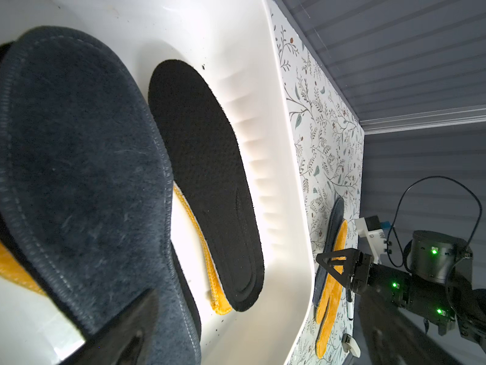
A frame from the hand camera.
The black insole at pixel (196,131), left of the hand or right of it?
The answer is left.
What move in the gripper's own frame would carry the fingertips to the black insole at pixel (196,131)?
Move the gripper 53 millimeters to the left, 45 millimeters up and 115 millimeters forward.
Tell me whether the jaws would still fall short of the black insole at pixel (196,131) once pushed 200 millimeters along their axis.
no
